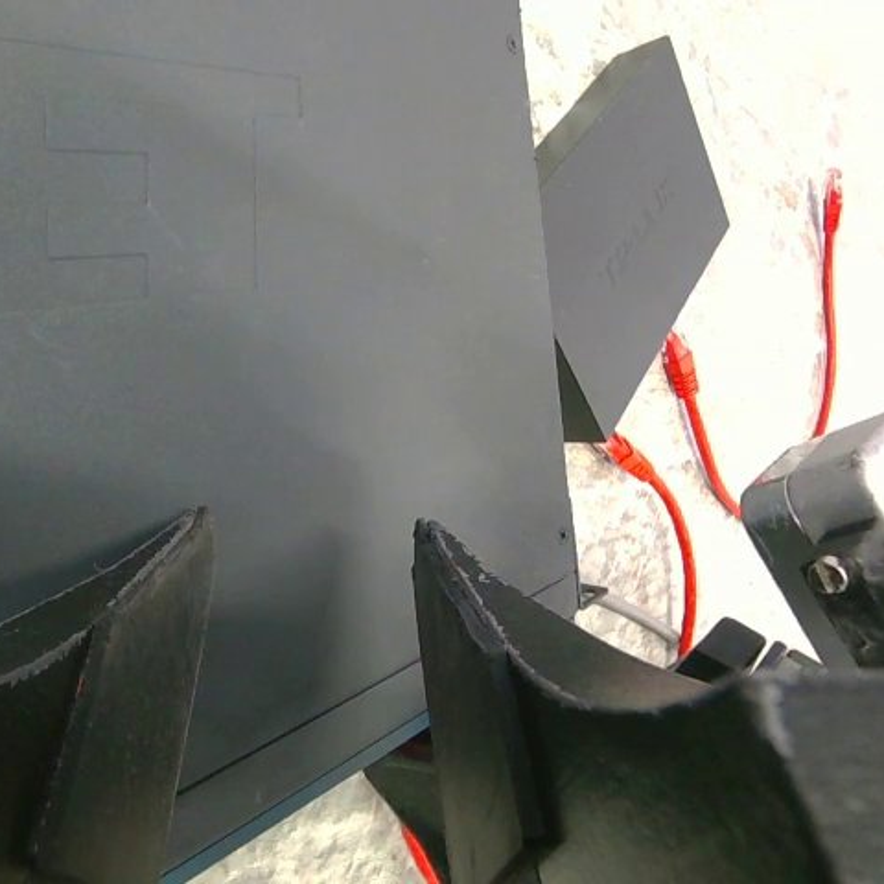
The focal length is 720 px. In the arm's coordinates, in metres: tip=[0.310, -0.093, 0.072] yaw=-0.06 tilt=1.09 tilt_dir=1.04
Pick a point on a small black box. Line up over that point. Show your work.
Small black box: at (634, 220)
Where the gripper would land: (260, 526)
Error right in the picture ~ 0.192 m
Error up in the picture ~ 0.119 m
Picture right, in the arm's axes = (cos(yaw), sin(yaw)) = (cos(-0.06), sin(-0.06)) = (0.998, -0.060)
Picture up, in the arm's axes = (-sin(yaw), cos(yaw)) = (0.060, 0.998)
Move = error right * picture right + error up * picture up = 0.192 * (0.998, -0.060) + 0.119 * (0.060, 0.998) = (0.199, 0.107) m
Goal = tip + move = (0.310, -0.093) + (0.199, 0.107) = (0.509, 0.014) m
Length of the move = sqrt(0.199**2 + 0.107**2) = 0.226 m
Lined up to begin with (within 0.02 m)? 0.226 >= 0.02, so no
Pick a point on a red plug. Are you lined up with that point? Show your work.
Red plug: at (676, 358)
Where the gripper would land: (260, 526)
Error right in the picture ~ 0.272 m
Error up in the picture ~ 0.071 m
Picture right, in the arm's axes = (cos(yaw), sin(yaw)) = (cos(-0.06), sin(-0.06)) = (0.998, -0.060)
Picture up, in the arm's axes = (-sin(yaw), cos(yaw)) = (0.060, 0.998)
Move = error right * picture right + error up * picture up = 0.272 * (0.998, -0.060) + 0.071 * (0.060, 0.998) = (0.276, 0.055) m
Goal = tip + move = (0.310, -0.093) + (0.276, 0.055) = (0.586, -0.038) m
Length of the move = sqrt(0.276**2 + 0.055**2) = 0.281 m
Lined up (within 0.02 m)? 0.281 >= 0.02, so no
